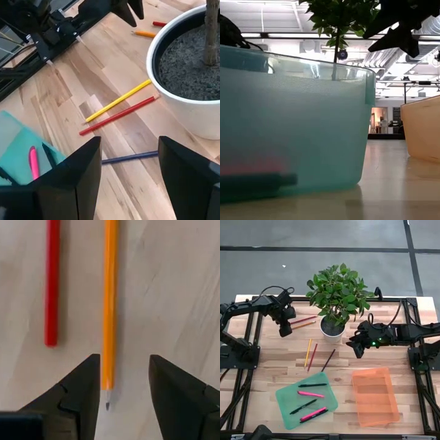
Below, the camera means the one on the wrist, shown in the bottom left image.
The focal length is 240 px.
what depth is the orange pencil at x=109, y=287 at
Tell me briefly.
That's 14.0 cm.
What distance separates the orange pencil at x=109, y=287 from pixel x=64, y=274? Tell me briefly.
Around 2.8 cm, point to point.
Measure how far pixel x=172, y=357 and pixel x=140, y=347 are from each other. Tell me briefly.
It's about 2.3 cm.
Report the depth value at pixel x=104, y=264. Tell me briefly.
Depth: 13.9 cm.
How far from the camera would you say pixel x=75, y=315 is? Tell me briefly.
About 14.2 cm from the camera.
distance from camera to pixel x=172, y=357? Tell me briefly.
15.3 cm.
